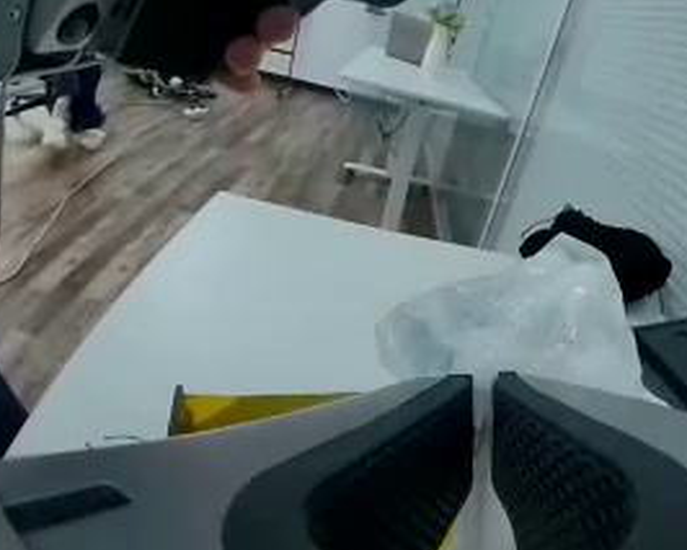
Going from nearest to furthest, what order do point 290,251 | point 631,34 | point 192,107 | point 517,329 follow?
point 517,329
point 290,251
point 631,34
point 192,107

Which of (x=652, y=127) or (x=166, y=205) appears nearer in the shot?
(x=652, y=127)

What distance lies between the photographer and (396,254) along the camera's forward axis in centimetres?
45.7

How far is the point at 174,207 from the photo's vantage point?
182.5cm

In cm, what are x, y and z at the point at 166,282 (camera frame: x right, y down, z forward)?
(-15.6, 1.0, 36.5)

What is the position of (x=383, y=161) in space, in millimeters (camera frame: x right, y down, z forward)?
(255, -791, 2705)

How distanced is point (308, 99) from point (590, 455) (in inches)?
151.95

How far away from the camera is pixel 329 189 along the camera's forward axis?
224.0 cm

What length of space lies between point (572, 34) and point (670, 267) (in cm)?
76.5

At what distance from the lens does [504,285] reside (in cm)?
12.0

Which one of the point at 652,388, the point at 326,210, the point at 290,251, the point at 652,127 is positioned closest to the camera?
the point at 652,388

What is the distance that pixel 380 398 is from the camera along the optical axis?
10.0 centimetres

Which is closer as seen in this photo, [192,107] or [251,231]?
[251,231]

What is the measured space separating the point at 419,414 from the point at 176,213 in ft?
6.18

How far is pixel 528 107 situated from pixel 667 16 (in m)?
0.58

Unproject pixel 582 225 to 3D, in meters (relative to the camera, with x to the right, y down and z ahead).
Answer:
(0.315, -0.056, 0.454)

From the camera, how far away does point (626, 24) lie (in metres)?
0.53

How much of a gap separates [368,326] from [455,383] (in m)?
0.26

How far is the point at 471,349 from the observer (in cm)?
11.2

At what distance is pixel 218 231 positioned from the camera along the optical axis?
439mm

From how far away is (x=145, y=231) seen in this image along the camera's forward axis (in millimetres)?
1657

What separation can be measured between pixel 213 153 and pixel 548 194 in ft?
6.59

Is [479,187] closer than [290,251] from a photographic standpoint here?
No
